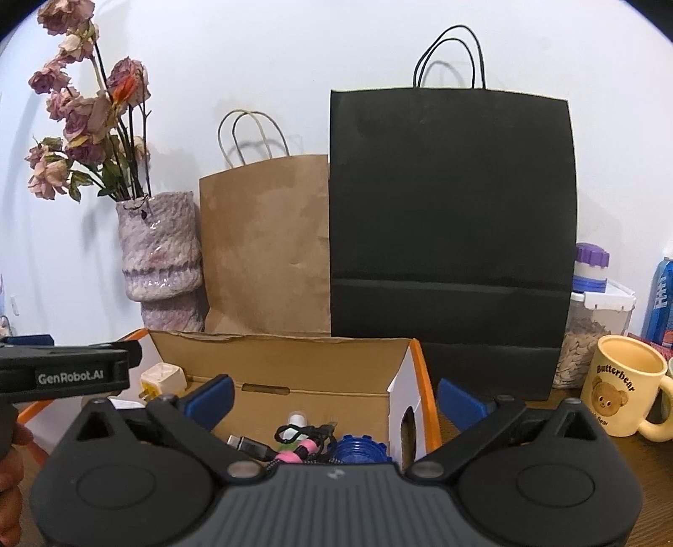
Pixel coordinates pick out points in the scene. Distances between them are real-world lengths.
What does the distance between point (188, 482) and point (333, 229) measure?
0.921 ft

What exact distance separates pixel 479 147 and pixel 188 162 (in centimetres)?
43.4

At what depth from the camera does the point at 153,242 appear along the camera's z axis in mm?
365

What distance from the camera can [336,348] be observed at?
0.319 metres

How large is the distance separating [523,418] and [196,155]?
0.532 meters

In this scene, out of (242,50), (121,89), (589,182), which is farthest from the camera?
(242,50)

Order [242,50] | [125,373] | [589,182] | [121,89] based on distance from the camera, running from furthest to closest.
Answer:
[242,50] > [589,182] > [121,89] > [125,373]

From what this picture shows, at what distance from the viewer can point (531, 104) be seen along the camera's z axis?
0.213 m

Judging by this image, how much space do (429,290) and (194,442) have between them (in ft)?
0.881

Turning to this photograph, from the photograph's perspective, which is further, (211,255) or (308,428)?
(211,255)

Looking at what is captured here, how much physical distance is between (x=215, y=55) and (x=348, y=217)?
0.395 m

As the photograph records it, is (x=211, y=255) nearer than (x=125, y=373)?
No

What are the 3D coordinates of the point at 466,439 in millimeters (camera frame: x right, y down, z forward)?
(31, 33, 67)

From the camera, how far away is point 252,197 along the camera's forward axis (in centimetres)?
37.2

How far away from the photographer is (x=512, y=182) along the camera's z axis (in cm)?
24.4

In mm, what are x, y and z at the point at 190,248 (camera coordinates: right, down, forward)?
(-213, -80, 412)

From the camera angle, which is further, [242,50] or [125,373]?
[242,50]

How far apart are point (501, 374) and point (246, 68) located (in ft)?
1.784

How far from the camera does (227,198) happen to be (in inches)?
15.33

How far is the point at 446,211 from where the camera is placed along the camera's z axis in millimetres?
273

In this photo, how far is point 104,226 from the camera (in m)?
0.534

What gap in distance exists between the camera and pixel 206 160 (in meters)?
0.429

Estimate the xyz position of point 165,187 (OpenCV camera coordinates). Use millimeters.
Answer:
(-301, -203, 460)
